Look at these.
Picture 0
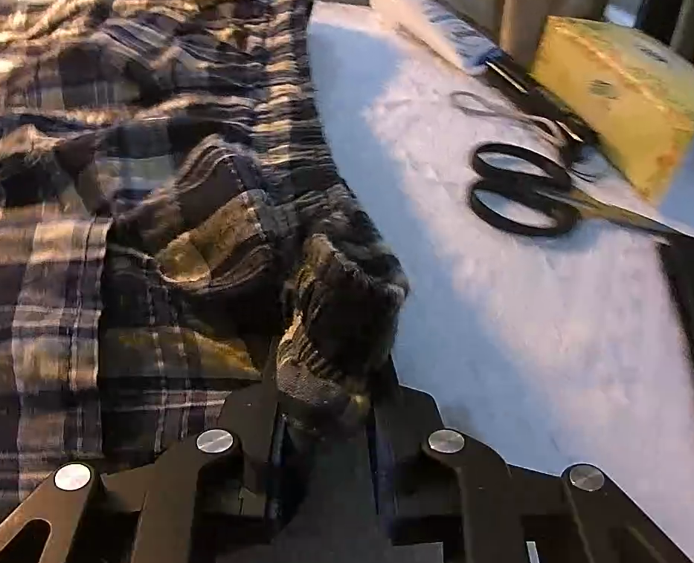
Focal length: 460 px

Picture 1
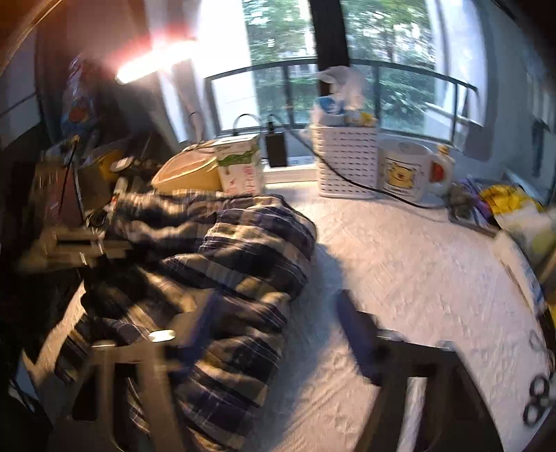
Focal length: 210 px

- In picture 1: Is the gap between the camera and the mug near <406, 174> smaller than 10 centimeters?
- no
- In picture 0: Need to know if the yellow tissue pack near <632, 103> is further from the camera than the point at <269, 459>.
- yes
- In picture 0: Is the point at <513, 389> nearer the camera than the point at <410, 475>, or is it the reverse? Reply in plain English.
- That would be the point at <410, 475>.
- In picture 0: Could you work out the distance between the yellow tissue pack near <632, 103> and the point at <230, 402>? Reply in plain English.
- It's about 21.8 centimeters.
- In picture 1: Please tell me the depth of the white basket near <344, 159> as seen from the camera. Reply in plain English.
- 28.2 centimeters, roughly.
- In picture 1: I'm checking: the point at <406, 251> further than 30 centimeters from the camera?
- no
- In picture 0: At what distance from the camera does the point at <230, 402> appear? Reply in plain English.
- 9.2 centimeters or so.
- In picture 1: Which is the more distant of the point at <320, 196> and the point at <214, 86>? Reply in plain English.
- Probably the point at <214, 86>.
